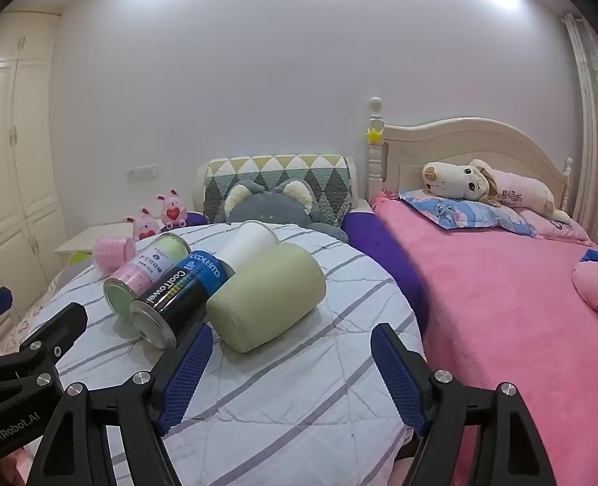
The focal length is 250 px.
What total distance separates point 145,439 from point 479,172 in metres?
1.37

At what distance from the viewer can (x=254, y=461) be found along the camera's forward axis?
12.1 centimetres

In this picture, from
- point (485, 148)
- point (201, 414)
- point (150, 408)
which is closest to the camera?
point (150, 408)

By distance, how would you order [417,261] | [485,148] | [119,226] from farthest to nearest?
1. [119,226]
2. [485,148]
3. [417,261]

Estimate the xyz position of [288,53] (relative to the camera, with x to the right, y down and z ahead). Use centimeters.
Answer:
(-4.0, -91.1, 97.5)

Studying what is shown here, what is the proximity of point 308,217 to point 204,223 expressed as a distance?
0.46 metres

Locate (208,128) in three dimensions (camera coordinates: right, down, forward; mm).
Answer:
(-452, -592, 1149)

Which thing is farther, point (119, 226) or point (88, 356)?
point (119, 226)

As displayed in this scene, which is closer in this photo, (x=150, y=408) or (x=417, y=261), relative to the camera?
(x=150, y=408)

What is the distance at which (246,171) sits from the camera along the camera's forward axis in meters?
1.10

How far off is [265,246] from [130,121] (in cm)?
140.0

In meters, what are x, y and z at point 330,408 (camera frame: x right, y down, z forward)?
(0.025, 0.125, 0.163)

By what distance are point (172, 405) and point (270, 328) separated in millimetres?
151

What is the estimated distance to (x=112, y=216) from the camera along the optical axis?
1373 mm

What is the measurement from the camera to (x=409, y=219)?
963 mm

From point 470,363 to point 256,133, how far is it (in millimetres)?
1226

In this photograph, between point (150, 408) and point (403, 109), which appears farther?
point (403, 109)

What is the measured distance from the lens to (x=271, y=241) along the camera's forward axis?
33.8 centimetres

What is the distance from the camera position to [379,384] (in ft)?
0.60

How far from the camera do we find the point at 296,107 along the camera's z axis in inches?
43.41

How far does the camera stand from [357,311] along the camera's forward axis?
26.9 centimetres

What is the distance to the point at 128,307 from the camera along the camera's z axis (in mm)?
234

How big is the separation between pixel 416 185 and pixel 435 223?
37.1cm
